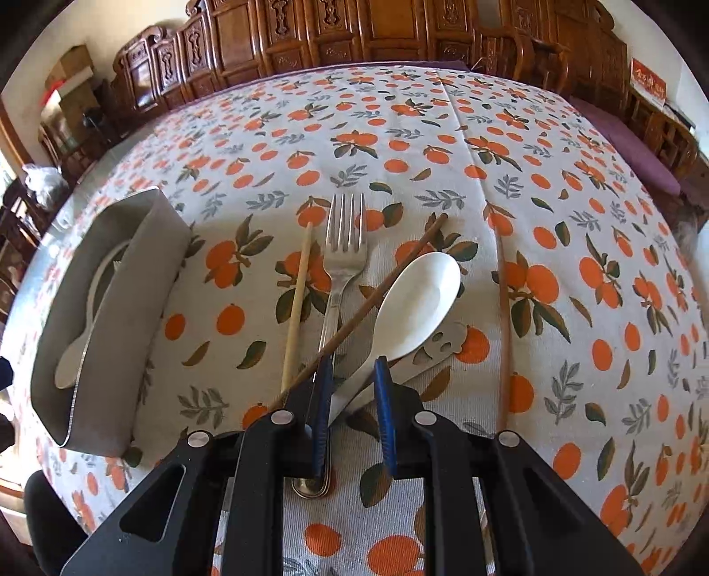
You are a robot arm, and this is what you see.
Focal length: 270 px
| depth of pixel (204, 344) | 15 centimetres |
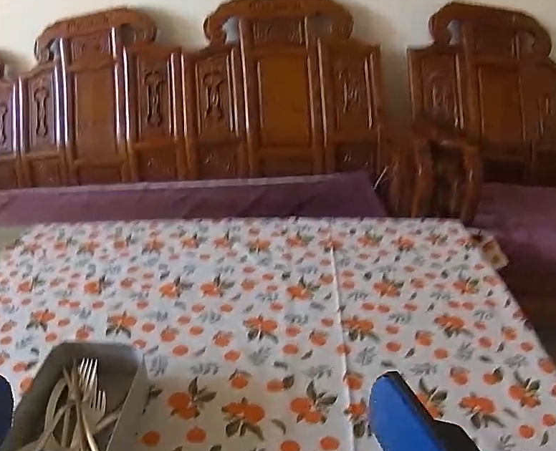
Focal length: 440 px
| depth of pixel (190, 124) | 153 centimetres |
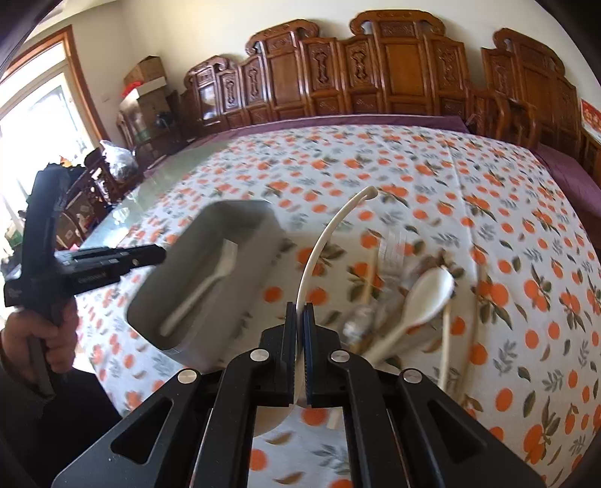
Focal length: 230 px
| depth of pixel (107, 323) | 27 centimetres |
